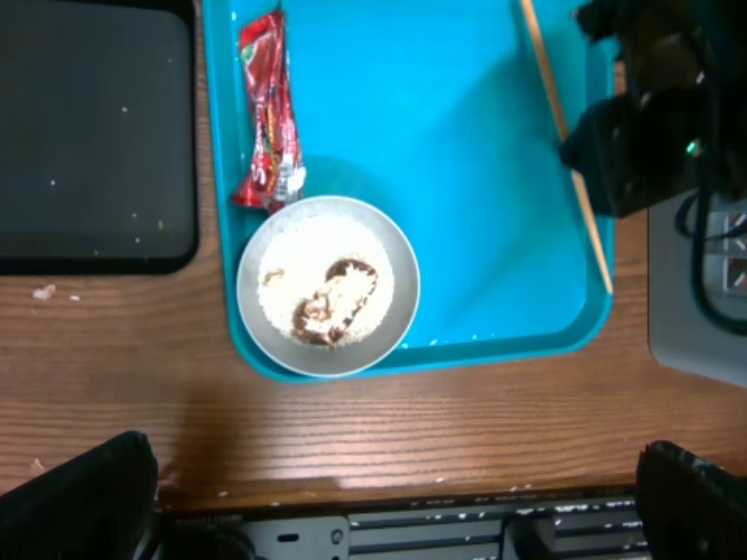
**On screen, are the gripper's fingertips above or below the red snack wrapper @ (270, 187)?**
below

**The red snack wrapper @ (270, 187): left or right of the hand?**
left

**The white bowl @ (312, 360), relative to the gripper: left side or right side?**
left

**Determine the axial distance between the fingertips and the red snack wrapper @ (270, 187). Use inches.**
9.9

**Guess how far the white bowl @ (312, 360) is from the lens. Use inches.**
13.6

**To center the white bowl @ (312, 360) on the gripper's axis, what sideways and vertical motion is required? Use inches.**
left: 2.3; down: 5.0

